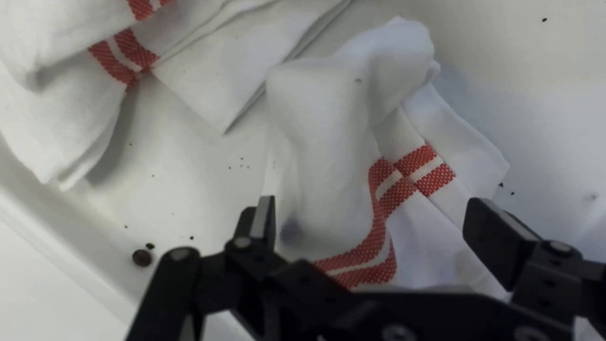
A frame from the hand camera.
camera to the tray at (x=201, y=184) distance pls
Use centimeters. Looks like 19.6 cm.
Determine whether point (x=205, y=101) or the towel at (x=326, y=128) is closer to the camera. The towel at (x=326, y=128) is nearer the lens.
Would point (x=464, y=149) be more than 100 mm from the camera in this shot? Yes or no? Yes
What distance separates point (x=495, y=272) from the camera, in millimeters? 137 mm.
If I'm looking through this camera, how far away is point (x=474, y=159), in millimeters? Depth: 176 mm.
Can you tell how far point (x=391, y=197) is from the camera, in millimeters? It's about 176 mm away.
